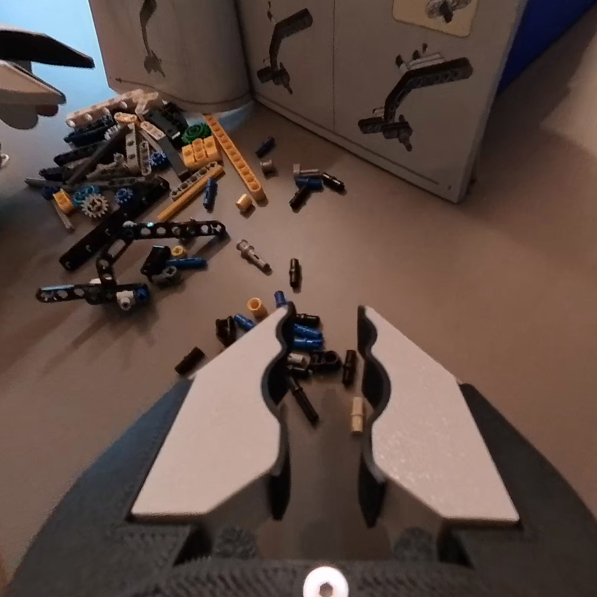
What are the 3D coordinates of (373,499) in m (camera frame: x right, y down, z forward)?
(0.016, 0.042, 0.070)

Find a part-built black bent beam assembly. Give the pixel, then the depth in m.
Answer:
(157,231), 0.220 m

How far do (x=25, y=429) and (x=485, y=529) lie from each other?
8.97 inches

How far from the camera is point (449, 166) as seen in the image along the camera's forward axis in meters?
0.19

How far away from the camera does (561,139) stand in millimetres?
206

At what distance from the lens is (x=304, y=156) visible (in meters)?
0.26

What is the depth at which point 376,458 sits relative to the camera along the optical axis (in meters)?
0.07

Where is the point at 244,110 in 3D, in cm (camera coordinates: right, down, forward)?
(-3.8, -13.9, 30.0)

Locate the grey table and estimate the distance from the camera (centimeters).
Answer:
(551, 282), 16.3 centimeters

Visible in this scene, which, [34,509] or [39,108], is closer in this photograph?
[34,509]

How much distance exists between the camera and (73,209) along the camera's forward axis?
0.29m

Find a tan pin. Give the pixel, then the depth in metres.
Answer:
(356, 416), 0.150 metres

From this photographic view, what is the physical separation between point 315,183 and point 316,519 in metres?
0.18

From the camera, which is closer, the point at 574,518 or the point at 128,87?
the point at 574,518

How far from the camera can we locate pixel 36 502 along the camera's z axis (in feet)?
0.57

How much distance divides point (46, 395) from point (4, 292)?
0.10m

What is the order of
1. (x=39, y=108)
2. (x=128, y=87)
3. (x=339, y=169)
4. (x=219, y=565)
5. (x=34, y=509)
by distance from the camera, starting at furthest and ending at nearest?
(x=128, y=87)
(x=39, y=108)
(x=339, y=169)
(x=34, y=509)
(x=219, y=565)

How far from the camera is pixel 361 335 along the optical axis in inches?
4.94

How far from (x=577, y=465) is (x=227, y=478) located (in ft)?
0.44

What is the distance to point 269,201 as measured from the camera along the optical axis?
0.24 meters
